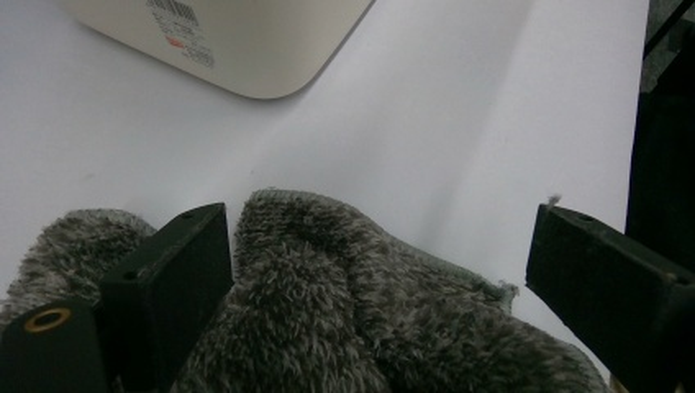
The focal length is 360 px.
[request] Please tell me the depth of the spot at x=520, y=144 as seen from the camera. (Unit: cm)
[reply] It's 19.1 cm away.
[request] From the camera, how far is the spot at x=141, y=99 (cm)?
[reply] It's 19.9 cm away.
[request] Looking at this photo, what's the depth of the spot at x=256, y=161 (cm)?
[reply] 18.4 cm.
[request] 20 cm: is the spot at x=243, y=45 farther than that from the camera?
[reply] nope
